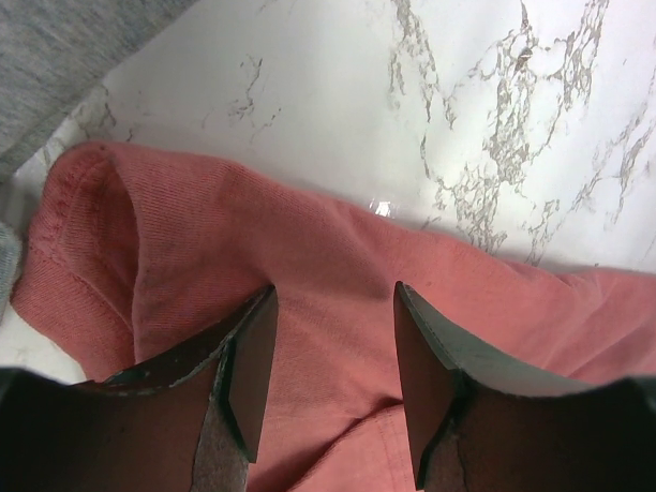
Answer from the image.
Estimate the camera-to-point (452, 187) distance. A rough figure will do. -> approx. 7 inches
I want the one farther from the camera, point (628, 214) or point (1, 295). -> point (628, 214)
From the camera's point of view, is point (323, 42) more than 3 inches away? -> yep
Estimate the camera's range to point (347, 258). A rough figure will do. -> approx. 6 inches
